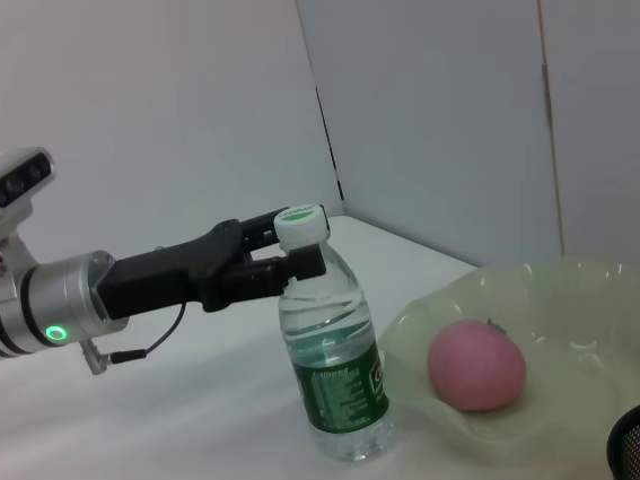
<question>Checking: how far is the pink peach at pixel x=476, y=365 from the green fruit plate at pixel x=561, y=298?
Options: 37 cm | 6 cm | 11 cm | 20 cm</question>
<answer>11 cm</answer>
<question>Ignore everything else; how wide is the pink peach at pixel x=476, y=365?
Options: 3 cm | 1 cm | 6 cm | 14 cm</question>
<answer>6 cm</answer>
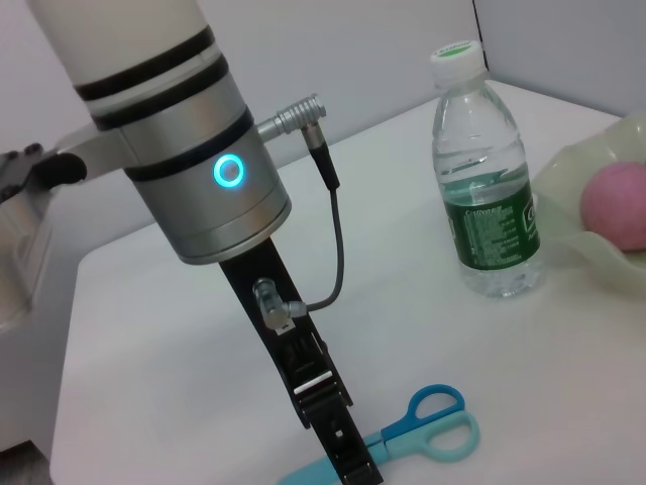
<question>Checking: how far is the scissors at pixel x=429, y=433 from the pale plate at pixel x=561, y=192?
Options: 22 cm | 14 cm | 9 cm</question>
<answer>22 cm</answer>
